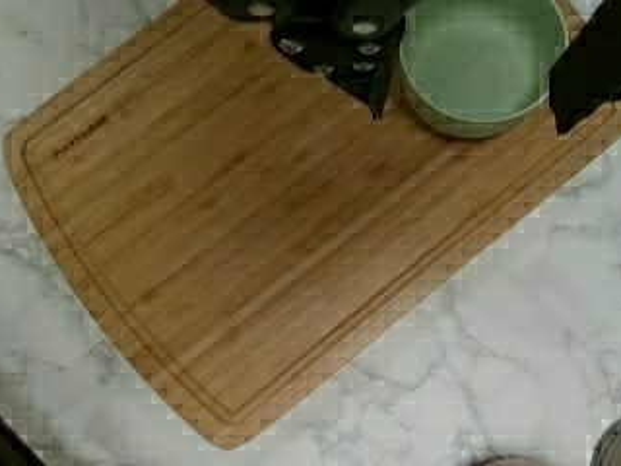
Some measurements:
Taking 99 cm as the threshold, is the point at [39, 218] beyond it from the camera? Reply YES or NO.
NO
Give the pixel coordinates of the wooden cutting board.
[255, 241]
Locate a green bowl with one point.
[484, 59]
